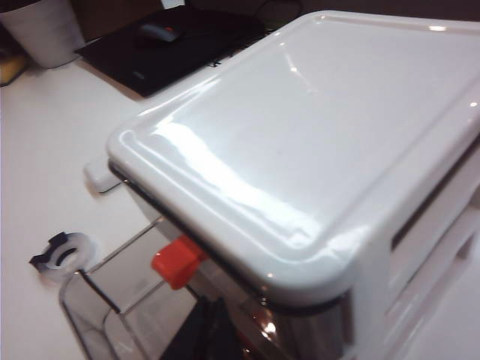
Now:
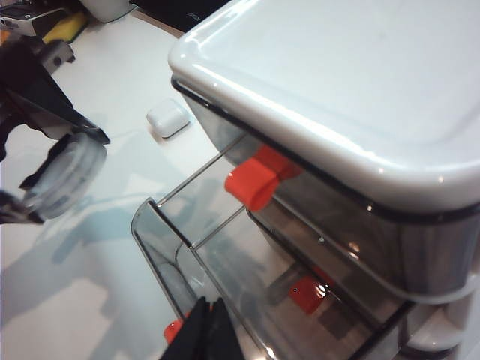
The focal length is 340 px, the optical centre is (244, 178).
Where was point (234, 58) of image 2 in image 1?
[164, 152]
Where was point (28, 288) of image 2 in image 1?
out of view
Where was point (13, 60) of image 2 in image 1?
moved
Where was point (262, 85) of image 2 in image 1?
[185, 183]
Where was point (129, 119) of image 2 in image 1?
[64, 171]
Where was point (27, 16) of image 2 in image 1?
out of view
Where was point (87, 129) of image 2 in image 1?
moved
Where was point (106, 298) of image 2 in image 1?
out of view
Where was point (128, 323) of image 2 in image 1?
out of view
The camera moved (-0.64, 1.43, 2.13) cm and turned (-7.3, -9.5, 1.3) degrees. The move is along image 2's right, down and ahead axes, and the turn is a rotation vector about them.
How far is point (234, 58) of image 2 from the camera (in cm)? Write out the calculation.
Match in image 1: (164, 152)
Lens distortion: small
Corrected for the turn = (164, 152) rotated by (7.3, 9.5, -1.3) degrees = (220, 110)
Shift in y = 110 − 58 = 52 px
Pixels from centre = 110 − 178 = -68 px
Depth = (focal length × move down − pixels from centre × move ahead) ÷ shift = (340 × 1.43 − (-68) × 2.13) ÷ 52 = (486.2 − (-144.84)) ÷ 52 = 631.04 ÷ 52 = 12.1 cm
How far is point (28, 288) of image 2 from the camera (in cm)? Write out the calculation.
Match in image 1: out of view, so can't triangulate
Depth ≈ 32.0 cm
